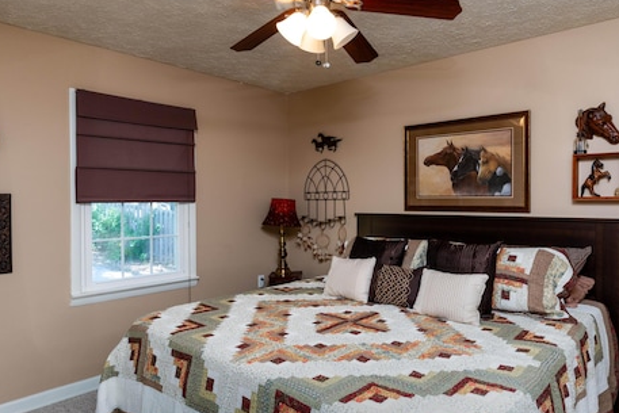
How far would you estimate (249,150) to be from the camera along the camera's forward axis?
435 cm

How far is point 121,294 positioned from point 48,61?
5.55 ft

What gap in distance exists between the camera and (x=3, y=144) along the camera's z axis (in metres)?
3.03

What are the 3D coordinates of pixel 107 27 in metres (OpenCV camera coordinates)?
(-1.27, -1.13, 3.02)

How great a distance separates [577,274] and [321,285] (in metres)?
1.69

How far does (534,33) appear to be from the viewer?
9.14 feet

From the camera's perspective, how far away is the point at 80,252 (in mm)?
3348

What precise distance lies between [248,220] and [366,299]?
75.6 inches

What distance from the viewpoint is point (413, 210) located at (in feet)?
11.8

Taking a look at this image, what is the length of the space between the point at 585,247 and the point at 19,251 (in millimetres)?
3601

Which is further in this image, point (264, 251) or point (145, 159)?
point (264, 251)

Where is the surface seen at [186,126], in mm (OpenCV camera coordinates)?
(-996, -655, 3819)

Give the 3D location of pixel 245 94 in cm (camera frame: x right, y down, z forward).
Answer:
(-58, -105, 430)

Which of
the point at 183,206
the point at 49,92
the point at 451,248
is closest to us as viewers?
the point at 451,248

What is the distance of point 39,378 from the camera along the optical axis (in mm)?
3166

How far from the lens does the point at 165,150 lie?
146 inches

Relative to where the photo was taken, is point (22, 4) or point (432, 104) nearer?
point (22, 4)

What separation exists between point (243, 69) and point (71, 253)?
1915mm

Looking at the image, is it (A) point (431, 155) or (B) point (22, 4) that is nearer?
(B) point (22, 4)

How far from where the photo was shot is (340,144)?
415 centimetres

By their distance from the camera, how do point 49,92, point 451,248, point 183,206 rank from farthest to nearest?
1. point 183,206
2. point 49,92
3. point 451,248

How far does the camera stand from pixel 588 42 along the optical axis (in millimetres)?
2638

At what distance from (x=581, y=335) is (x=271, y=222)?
2.79 metres
